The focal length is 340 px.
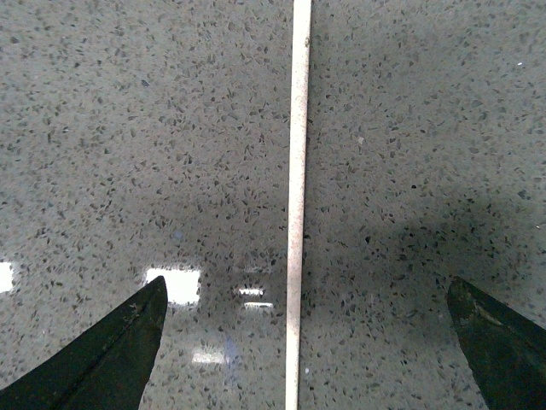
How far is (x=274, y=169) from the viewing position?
0.142 m

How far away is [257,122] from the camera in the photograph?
0.141 meters

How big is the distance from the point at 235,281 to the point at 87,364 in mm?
82

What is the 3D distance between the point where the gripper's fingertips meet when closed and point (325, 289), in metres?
0.045

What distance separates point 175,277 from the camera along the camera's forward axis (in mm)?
146

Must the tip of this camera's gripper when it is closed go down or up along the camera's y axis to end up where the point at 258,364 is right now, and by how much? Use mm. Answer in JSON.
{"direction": "down", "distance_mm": 44}

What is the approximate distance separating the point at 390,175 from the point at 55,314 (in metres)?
0.158

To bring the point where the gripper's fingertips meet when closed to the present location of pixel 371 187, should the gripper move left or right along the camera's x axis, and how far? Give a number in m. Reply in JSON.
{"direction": "right", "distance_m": 0.032}

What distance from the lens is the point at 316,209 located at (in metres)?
0.141

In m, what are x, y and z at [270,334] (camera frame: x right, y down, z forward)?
(-0.001, 0.053, 0.144)

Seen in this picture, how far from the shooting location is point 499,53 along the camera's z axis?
0.440 feet

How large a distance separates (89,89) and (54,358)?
11.9cm

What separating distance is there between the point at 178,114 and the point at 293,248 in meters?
0.074

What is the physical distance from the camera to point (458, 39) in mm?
135

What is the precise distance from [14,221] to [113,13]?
101 millimetres

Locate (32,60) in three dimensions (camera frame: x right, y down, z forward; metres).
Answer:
(-0.105, -0.065, 0.147)

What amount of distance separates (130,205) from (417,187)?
4.75 inches

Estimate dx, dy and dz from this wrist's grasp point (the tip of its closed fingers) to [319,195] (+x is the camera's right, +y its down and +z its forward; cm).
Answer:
(1.1, -2.8, 4.0)

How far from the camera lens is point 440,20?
0.444ft

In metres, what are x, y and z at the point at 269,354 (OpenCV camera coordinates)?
(-0.002, 0.062, 0.144)

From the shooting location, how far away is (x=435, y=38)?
0.136 m

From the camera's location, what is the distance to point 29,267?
150mm
